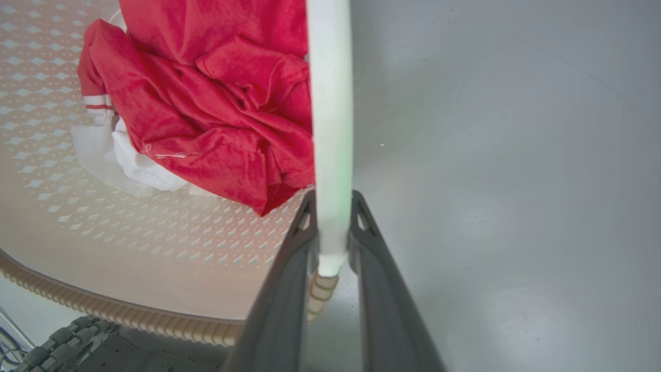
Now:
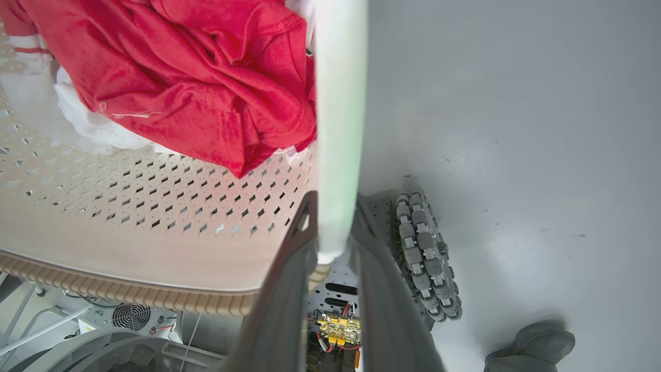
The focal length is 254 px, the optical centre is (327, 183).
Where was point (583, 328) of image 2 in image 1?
out of view
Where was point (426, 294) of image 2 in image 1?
out of view
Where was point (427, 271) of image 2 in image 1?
out of view
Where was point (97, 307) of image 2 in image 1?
out of view
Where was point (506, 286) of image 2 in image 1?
out of view
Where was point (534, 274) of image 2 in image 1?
out of view
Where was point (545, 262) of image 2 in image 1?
out of view
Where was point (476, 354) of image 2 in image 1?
out of view
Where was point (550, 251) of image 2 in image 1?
out of view
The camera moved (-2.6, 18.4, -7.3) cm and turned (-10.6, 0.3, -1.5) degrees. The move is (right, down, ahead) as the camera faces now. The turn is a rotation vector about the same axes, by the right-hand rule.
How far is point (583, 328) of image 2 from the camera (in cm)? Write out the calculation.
Match in image 1: out of view, so can't triangulate
Estimated depth ≈ 62.6 cm
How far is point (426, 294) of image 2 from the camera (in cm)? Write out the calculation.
Match in image 1: out of view, so can't triangulate
Estimated depth ≈ 37.6 cm
